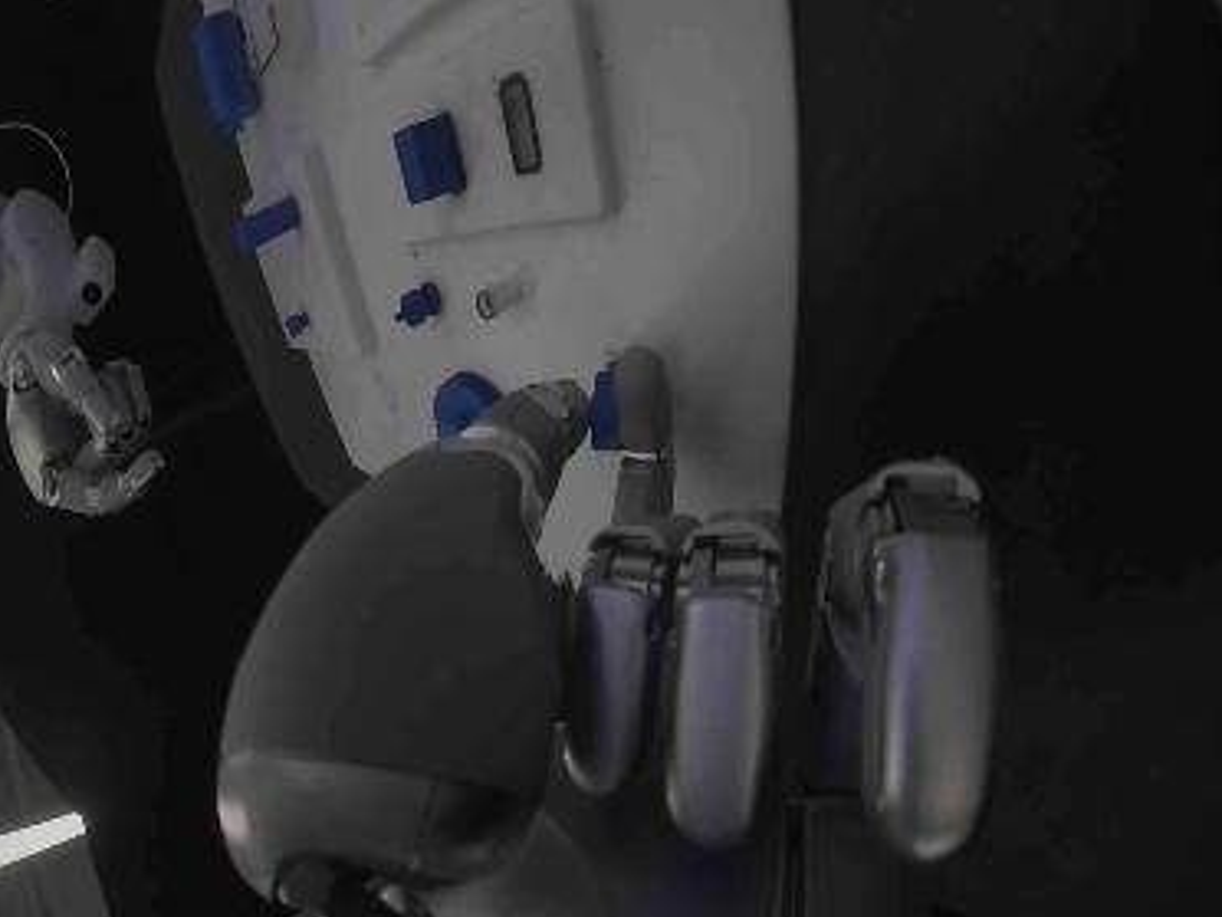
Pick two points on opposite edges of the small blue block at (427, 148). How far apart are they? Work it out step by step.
Real span: about 2.1 cm
Edges: (421, 123), (438, 194)
Span in pixels = sqrt((438 - 421)^2 + (194 - 123)^2) = 73 px
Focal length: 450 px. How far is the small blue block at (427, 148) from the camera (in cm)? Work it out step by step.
Depth = focal length * real span / span in pixels = 450 * 2.1 / 73 = 12.9 cm
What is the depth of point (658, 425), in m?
0.129
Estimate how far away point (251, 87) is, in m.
0.214
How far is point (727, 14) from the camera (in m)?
0.078
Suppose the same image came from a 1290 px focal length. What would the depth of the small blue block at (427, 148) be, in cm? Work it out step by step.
Depth = focal length * real span / span in pixels = 1290 * 2.1 / 73 = 37.1 cm
